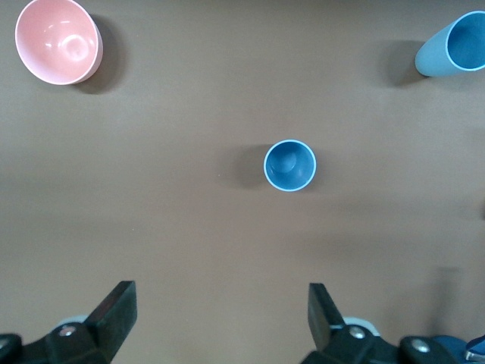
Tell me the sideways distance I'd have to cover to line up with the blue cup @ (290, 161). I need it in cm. 10 cm right
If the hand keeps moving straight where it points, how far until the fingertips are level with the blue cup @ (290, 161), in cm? approximately 39 cm
